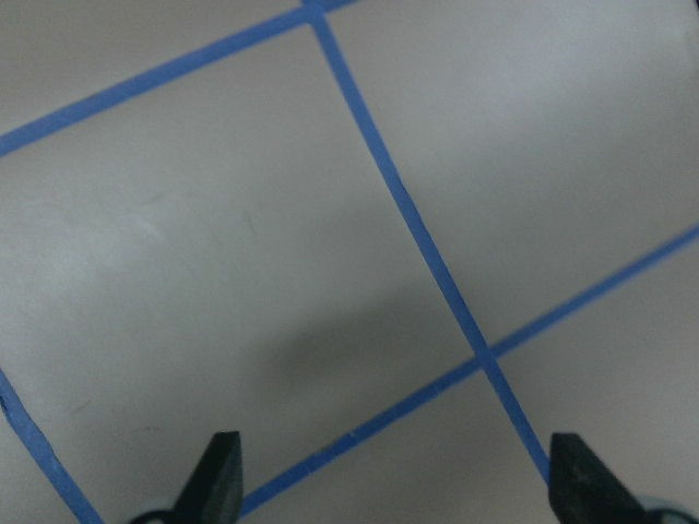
How much is the distance from the spot at x=161, y=390 to the spot at x=650, y=273?
Options: 62.9 cm | 44.4 cm | 31.3 cm
Answer: 31.3 cm
Of the spot at x=650, y=273 and the spot at x=161, y=390, which is a longer way from the camera?
Options: the spot at x=650, y=273 | the spot at x=161, y=390
Answer: the spot at x=650, y=273
What is the depth value of the spot at x=394, y=297?
Options: 29.9 cm | 18.2 cm | 49.2 cm | 80.9 cm
Answer: 29.9 cm
